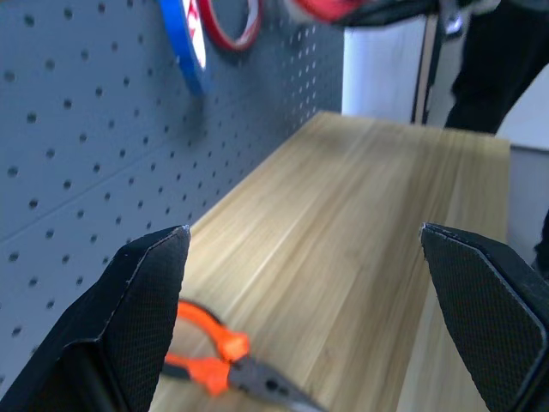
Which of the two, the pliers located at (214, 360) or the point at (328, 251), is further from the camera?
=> The point at (328, 251).
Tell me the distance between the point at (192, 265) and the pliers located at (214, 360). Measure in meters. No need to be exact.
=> Approx. 0.11 m.
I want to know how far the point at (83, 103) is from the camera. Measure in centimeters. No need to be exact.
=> Approx. 23 cm.
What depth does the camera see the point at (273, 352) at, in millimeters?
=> Approx. 244 mm.
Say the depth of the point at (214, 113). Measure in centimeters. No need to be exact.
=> Approx. 34 cm.
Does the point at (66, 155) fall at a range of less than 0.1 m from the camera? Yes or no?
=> No.
